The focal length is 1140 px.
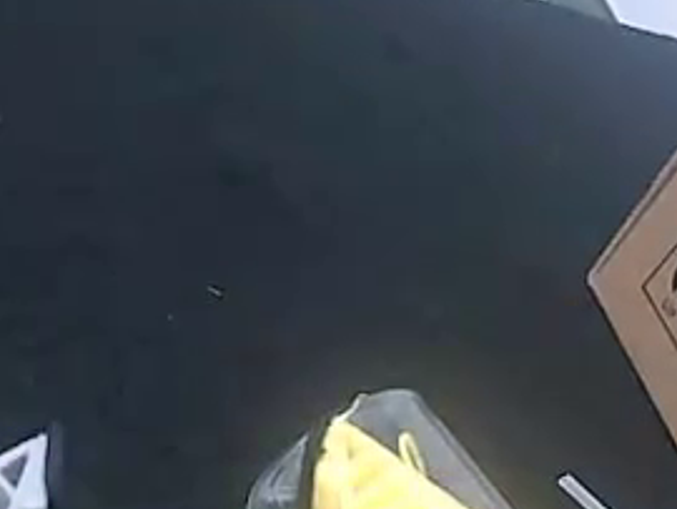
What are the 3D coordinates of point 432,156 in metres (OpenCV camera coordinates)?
(0.030, -0.032, 0.378)

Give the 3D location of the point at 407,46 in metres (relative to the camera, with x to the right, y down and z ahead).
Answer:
(0.025, -0.076, 0.425)

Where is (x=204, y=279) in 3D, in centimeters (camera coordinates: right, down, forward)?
(-3.4, 0.6, 29.2)

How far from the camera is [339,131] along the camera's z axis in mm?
368

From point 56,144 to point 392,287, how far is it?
101 mm

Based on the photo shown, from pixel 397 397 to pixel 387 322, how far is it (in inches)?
1.18

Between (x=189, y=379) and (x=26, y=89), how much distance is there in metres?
0.112

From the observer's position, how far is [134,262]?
0.287 m

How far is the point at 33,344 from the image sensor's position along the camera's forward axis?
0.254 metres

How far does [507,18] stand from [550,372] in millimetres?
198

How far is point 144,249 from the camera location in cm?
29.2

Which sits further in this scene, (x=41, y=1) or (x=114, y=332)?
(x=41, y=1)

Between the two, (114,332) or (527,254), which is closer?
(114,332)

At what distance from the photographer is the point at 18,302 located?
0.261 meters

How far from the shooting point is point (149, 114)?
0.336 m

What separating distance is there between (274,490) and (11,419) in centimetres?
5.9

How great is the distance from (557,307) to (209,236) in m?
0.106

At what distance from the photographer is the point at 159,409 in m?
0.255

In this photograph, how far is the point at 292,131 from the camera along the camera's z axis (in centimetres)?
35.8

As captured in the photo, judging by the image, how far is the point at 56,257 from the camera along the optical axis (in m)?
0.278
